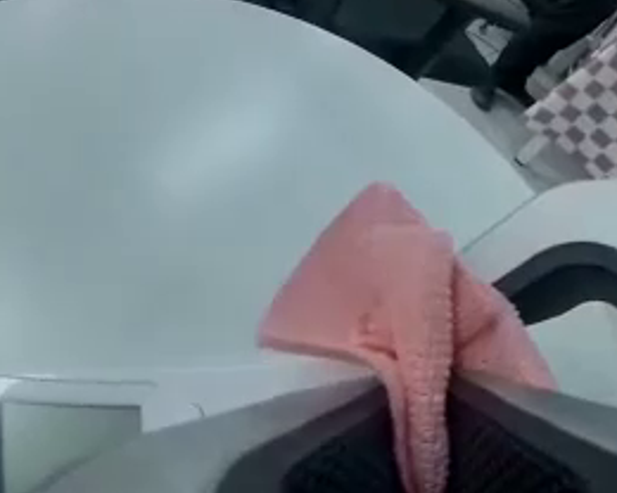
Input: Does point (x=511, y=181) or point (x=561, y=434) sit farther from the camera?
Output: point (x=511, y=181)
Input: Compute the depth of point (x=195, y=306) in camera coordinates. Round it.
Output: around 14 cm
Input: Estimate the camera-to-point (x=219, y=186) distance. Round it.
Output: around 17 cm
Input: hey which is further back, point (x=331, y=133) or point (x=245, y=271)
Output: point (x=331, y=133)
